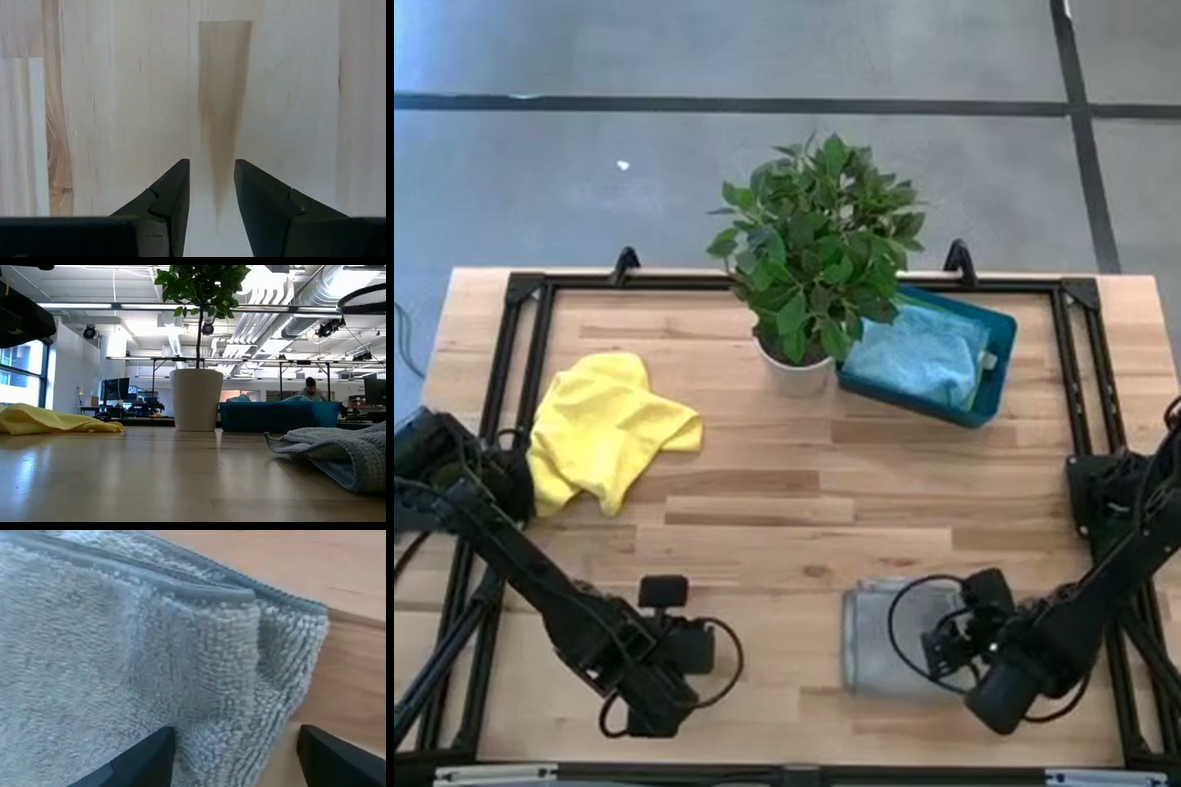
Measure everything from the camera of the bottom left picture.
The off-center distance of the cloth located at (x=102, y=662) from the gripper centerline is 2 in to the left.
